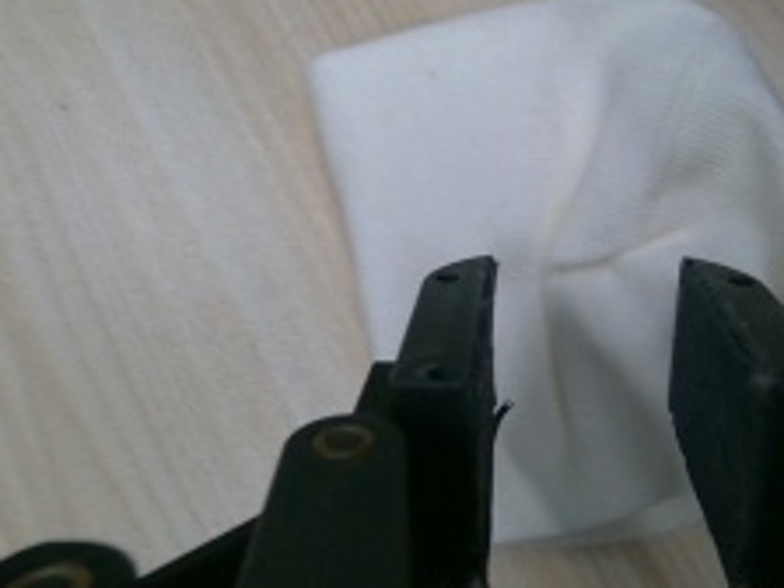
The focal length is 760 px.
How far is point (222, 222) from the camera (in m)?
0.140
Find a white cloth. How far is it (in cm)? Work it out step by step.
Location: (481, 148)
Edges: (529, 6), (654, 530)
Apparent size = sqrt((654 - 529)^2 + (530 - 6)^2) = 539 px
Actual size ≈ 8.8 cm
Depth = focal length * actual size / apparent size = 760 * 8.8 / 539 = 12.4 cm
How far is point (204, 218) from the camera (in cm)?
14.0
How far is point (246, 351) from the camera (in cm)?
13.6
